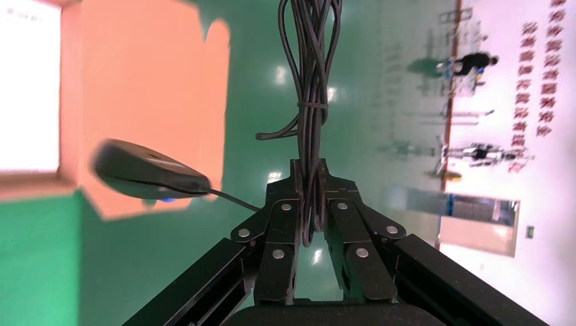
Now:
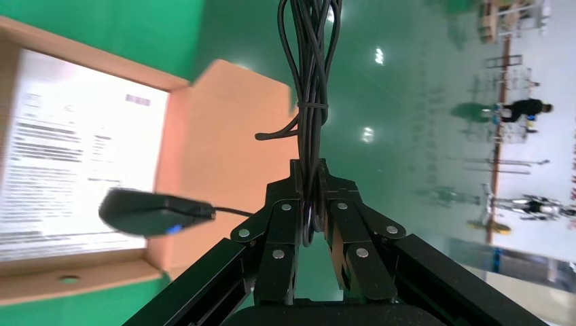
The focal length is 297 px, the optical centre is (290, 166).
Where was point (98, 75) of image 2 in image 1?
out of view
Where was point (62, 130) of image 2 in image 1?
out of view
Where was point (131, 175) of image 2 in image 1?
[28, 94]
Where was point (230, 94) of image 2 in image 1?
[134, 17]
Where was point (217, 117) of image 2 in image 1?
[120, 39]
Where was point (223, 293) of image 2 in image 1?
on the gripper
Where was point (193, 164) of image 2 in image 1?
[99, 85]
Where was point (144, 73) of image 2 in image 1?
out of view
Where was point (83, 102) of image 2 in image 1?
out of view
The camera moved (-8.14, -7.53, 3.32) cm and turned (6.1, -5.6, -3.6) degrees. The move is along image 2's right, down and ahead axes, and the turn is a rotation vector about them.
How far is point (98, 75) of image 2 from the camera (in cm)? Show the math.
Match in image 1: out of view, so can't triangulate
Depth by eye ≈ 32.2 cm
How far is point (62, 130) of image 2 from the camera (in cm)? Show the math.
Match in image 1: out of view, so can't triangulate
Depth by eye ≈ 30.0 cm
